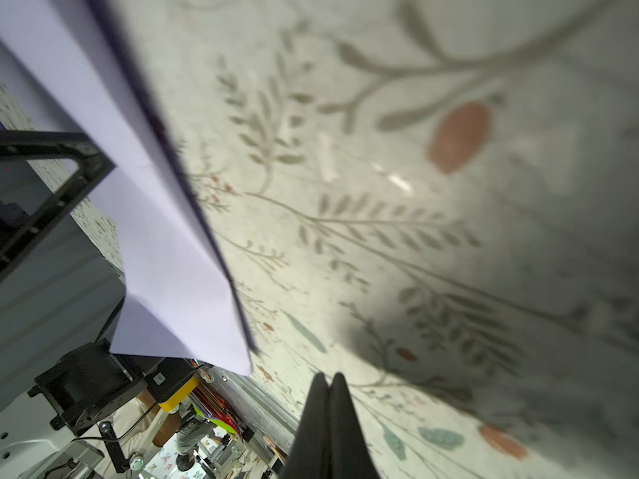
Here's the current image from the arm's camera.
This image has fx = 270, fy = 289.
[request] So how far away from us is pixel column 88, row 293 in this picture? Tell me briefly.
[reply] About 23.6 inches.
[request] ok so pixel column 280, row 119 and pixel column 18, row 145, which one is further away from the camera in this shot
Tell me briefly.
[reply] Pixel column 18, row 145 sits farther back.
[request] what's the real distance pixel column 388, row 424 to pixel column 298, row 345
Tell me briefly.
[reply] Roughly 2.1 inches.
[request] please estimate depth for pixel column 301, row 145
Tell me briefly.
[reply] Its depth is about 2.4 inches.
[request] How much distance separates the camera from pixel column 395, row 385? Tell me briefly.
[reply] Around 3.9 inches.
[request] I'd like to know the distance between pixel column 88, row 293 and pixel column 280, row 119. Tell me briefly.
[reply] Close to 28.8 inches.
